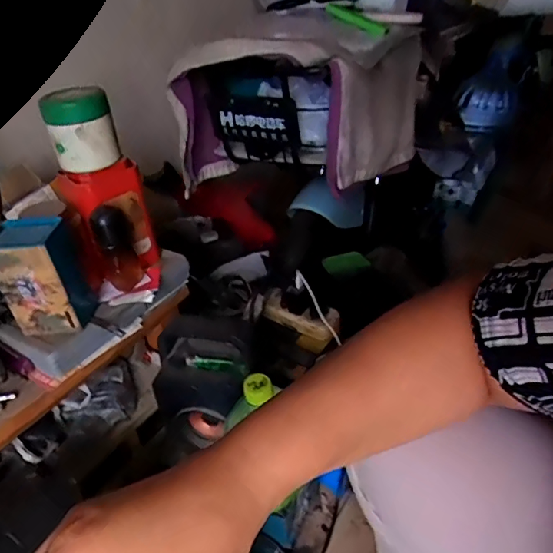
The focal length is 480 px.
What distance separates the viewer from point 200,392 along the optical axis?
0.614 meters

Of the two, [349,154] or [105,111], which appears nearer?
[105,111]

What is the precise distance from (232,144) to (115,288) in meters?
0.310

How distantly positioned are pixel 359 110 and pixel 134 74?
0.577 meters

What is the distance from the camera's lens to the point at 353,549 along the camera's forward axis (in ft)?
2.475

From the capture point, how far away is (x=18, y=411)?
1.729ft

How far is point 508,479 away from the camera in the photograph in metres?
0.364

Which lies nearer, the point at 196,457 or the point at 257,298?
the point at 196,457

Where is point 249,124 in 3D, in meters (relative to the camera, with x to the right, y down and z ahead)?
(-0.041, -0.230, 0.731)

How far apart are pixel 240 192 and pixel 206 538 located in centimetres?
101.0

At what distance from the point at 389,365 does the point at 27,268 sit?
400 mm

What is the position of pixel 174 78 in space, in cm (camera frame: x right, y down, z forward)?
(-15.5, -30.1, 73.9)

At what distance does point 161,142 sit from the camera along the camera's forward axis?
110.8 cm

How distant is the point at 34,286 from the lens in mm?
528

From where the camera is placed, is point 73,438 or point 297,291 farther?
point 297,291

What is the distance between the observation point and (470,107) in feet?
5.966

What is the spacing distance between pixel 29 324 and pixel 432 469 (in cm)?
45.8

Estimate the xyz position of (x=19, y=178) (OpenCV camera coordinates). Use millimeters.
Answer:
(-386, -147, 729)

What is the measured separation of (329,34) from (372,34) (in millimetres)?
62

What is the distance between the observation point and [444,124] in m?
1.293

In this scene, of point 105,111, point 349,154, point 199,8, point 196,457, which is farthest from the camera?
point 199,8

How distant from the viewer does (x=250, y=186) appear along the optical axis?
1.144 m

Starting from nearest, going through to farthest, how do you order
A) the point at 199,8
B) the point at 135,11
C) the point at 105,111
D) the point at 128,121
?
the point at 105,111 < the point at 135,11 < the point at 128,121 < the point at 199,8
